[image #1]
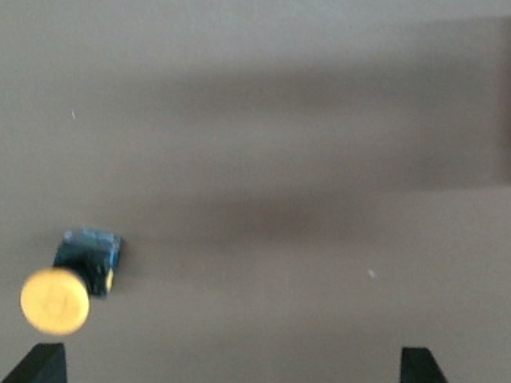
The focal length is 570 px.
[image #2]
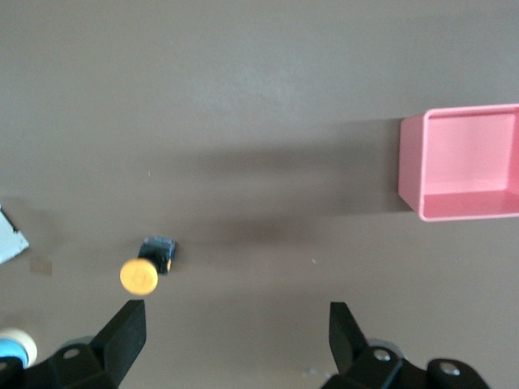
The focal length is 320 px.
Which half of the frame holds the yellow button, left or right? left
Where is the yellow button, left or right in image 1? left
